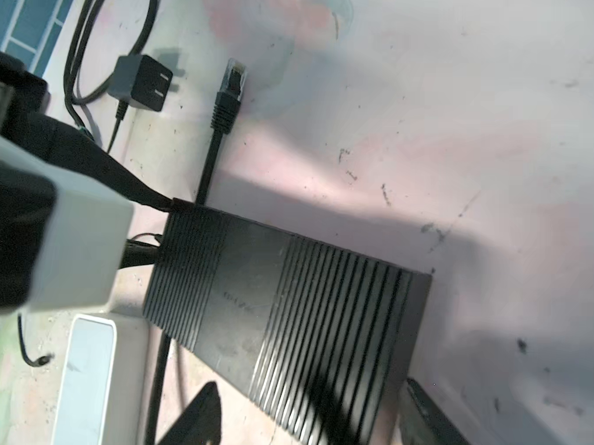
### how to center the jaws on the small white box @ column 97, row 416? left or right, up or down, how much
Jog 13.3 cm left and 10.1 cm down.

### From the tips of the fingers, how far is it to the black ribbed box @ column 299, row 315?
About 2.5 cm straight-line.

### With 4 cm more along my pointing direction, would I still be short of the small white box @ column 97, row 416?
yes

